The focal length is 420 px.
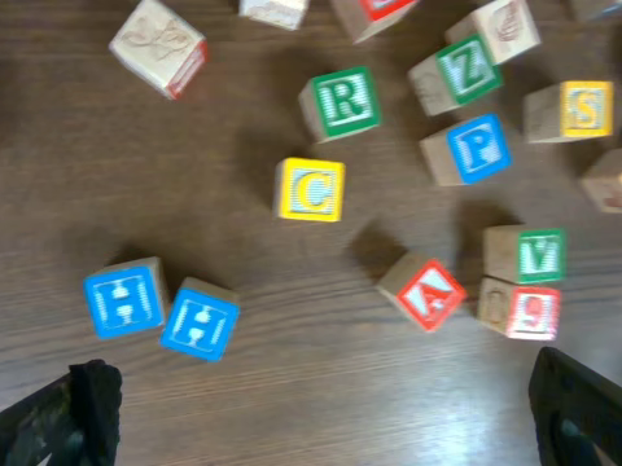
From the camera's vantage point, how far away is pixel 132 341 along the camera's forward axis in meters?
0.232

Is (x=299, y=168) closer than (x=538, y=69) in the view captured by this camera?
Yes

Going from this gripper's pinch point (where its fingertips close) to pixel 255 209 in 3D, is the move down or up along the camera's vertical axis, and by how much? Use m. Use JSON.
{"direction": "up", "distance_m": 0.048}

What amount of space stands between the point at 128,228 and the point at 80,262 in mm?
31

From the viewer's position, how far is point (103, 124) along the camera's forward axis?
22.1 cm

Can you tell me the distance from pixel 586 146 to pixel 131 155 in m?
0.282

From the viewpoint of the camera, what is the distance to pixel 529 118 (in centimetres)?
26.3

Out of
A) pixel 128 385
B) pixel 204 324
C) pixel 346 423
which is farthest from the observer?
pixel 346 423

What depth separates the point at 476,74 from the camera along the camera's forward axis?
0.223 metres

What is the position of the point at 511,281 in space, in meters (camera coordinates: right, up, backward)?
(0.117, -0.028, -0.245)

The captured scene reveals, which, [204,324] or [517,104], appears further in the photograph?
[517,104]

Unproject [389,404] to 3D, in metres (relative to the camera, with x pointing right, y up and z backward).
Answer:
(0.049, -0.108, -0.264)

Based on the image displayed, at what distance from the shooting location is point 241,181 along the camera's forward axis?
0.236 m

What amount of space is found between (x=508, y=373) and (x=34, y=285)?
291 millimetres

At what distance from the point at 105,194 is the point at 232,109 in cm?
8.2

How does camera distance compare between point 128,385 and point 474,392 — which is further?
point 474,392

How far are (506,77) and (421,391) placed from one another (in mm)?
205

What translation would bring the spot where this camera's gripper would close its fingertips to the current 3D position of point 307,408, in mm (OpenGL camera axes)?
(-1, -72, -159)

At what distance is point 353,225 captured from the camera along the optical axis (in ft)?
0.820

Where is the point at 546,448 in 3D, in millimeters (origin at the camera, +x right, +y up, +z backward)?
(50, -46, -89)

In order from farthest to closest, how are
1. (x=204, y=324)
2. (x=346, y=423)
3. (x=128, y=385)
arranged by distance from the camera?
(x=346, y=423) > (x=128, y=385) > (x=204, y=324)

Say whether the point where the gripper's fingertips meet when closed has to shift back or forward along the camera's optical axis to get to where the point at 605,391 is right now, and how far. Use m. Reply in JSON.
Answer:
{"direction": "back", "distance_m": 0.023}

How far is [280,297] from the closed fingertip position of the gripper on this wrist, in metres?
0.151

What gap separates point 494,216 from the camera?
0.874ft

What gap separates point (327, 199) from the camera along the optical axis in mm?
215

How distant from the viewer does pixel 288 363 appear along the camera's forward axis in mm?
250

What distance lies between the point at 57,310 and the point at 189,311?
7.8 cm
